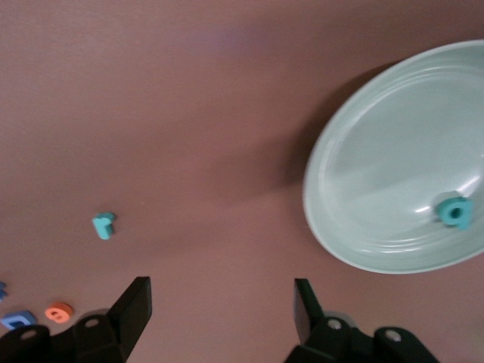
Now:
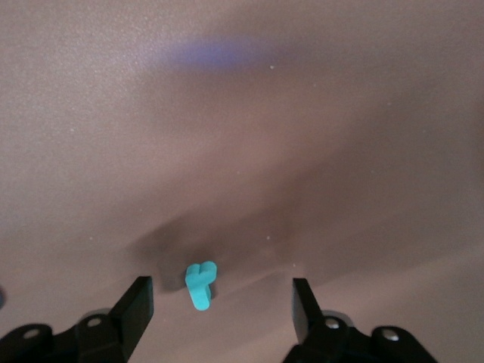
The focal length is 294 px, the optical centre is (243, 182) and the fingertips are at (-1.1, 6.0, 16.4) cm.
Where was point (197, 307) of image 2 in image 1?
[101, 237]
